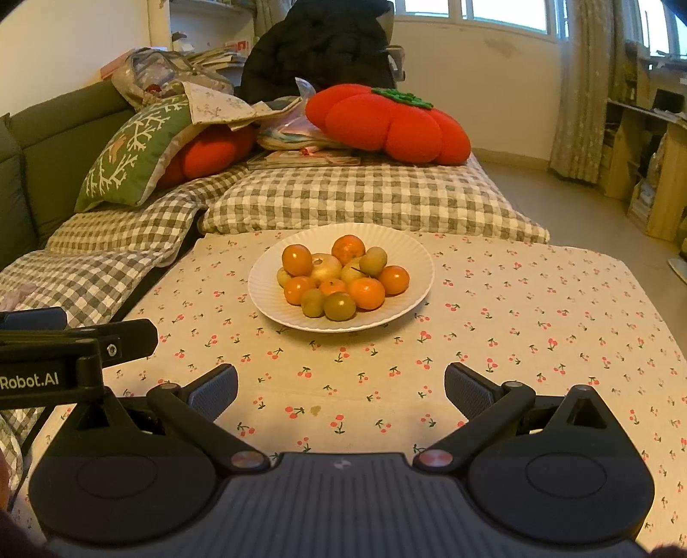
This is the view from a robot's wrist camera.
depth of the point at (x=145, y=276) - 18 in
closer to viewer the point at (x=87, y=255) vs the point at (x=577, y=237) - the point at (x=87, y=255)
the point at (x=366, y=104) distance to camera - 21 in
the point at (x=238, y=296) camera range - 16 in
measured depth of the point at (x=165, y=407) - 3 in
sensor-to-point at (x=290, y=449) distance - 9 in
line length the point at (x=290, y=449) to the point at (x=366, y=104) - 23 in
